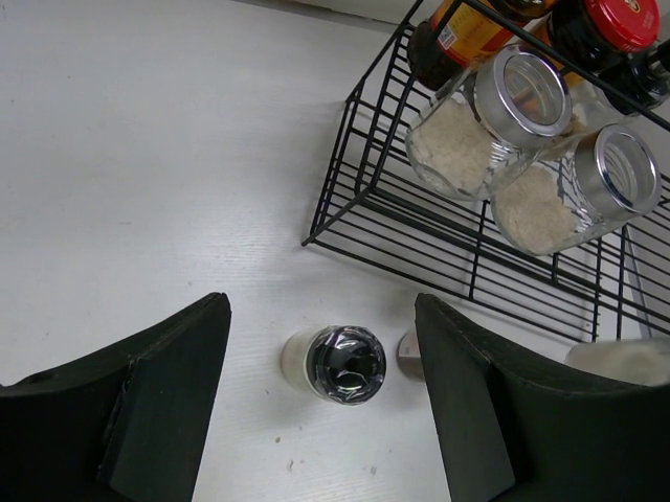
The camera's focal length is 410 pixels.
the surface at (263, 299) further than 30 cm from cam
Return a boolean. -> true
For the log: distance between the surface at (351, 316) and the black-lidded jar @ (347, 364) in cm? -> approx. 13.4 cm
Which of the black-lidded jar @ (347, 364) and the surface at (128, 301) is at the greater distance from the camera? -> the surface at (128, 301)
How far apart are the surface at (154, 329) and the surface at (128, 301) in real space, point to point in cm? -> approx. 30.5 cm
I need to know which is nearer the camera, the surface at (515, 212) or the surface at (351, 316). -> the surface at (515, 212)
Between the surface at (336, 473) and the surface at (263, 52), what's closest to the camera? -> the surface at (336, 473)
